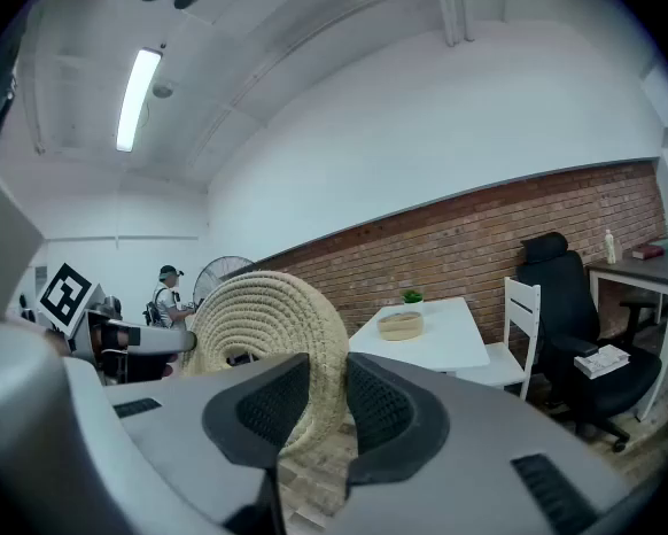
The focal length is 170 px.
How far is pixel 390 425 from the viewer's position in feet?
0.20

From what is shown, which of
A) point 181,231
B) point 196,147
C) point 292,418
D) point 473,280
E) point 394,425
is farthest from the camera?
point 181,231

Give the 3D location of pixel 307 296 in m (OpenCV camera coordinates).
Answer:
(-0.020, 0.022, 0.126)

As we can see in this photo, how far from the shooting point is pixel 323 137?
4.529ft

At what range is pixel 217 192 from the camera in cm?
243.6

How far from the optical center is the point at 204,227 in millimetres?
2622

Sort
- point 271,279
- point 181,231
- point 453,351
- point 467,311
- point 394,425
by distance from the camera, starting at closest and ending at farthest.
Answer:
point 394,425
point 271,279
point 453,351
point 467,311
point 181,231

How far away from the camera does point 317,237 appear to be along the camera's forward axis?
1494 mm

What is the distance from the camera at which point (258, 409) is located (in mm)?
60

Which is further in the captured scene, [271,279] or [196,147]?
[196,147]

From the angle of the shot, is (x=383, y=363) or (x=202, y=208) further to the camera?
(x=202, y=208)

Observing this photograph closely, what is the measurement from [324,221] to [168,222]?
273.9 centimetres

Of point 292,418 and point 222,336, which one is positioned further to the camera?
point 222,336

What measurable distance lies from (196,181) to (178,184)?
1.115ft

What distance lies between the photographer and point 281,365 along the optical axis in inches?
3.34

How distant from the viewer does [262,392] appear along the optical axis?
0.06m

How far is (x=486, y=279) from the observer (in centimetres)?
98.2

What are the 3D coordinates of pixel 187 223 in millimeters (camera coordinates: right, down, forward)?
(-2495, -778, 2392)

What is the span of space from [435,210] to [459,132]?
0.58 m

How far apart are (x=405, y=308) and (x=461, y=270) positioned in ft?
1.77

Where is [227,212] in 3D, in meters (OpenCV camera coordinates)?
(-1.565, -0.820, 2.272)

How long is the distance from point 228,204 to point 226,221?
0.794 ft

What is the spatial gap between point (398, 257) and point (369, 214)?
39.9 centimetres
